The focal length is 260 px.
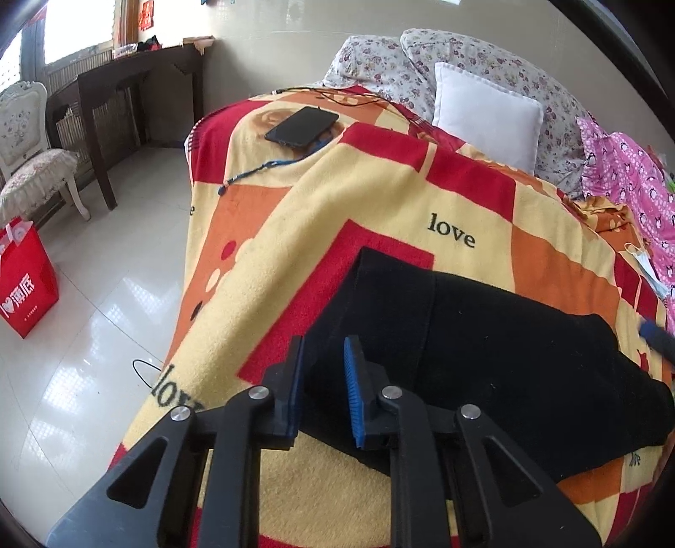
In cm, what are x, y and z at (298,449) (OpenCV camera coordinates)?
(-1.4, 8.9, 11.1)

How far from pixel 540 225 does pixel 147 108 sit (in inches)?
95.28

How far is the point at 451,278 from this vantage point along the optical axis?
15.9cm

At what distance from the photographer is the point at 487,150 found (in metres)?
0.58

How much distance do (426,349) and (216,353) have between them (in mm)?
117

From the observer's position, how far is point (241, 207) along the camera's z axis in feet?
1.30

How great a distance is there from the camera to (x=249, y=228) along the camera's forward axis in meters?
0.36

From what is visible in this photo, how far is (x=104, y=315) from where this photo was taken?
2.170 ft

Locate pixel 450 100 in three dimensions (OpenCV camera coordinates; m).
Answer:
(0.383, -0.531, 0.587)

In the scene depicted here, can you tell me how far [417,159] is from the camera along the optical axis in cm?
26.4

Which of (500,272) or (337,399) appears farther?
(500,272)

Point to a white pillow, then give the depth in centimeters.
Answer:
(485, 114), 55.2 centimeters

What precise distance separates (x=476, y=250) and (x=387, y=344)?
0.537ft

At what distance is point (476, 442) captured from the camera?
5.0cm

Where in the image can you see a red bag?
[25,278]

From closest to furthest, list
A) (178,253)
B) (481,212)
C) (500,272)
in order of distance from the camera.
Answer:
(500,272) → (481,212) → (178,253)

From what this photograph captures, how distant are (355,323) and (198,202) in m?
0.42

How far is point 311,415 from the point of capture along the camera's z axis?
116 millimetres

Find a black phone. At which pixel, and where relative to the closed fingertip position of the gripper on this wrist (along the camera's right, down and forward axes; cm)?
(302, 127), offset (-3.8, -29.1, 26.6)

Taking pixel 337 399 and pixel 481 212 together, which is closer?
pixel 337 399
